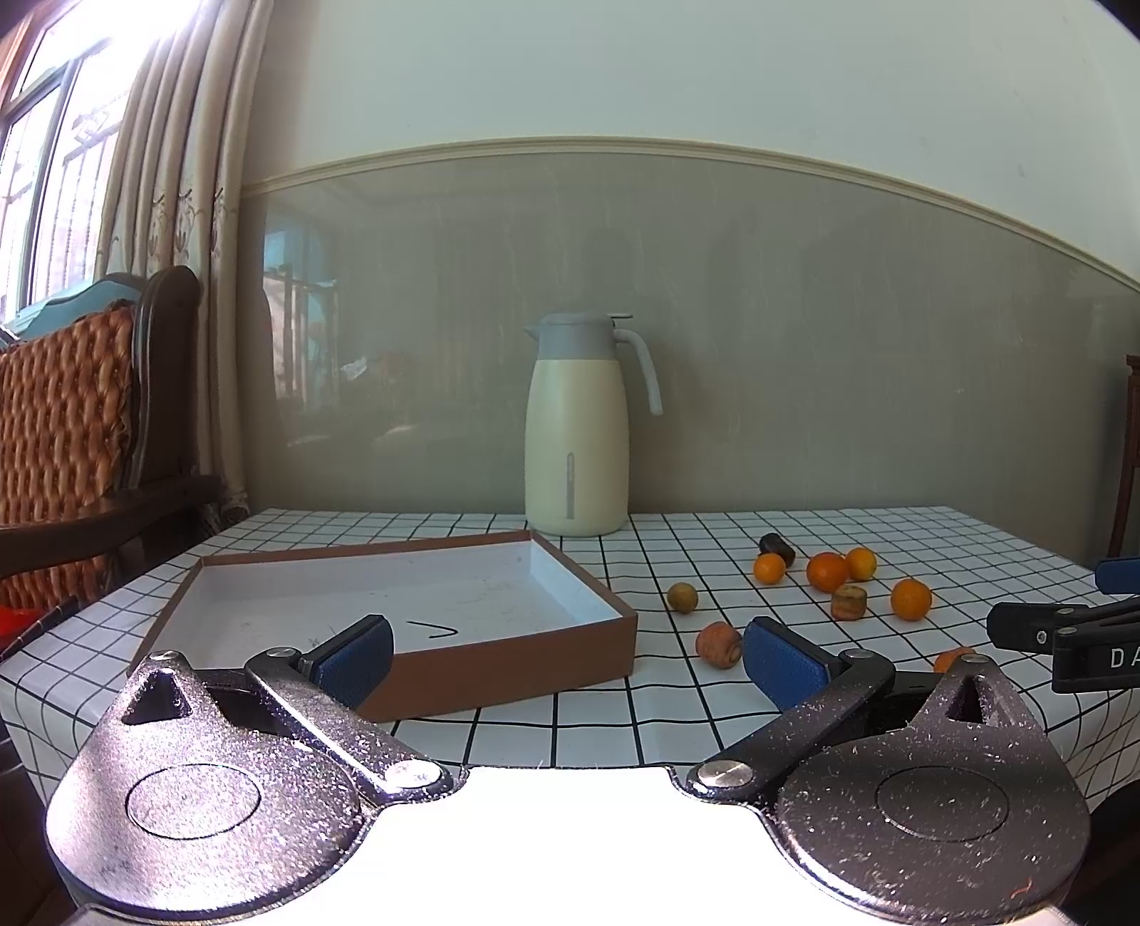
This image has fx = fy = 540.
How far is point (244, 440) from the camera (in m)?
0.77
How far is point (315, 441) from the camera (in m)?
0.77
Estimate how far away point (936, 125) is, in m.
0.65
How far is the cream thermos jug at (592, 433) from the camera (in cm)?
65.5
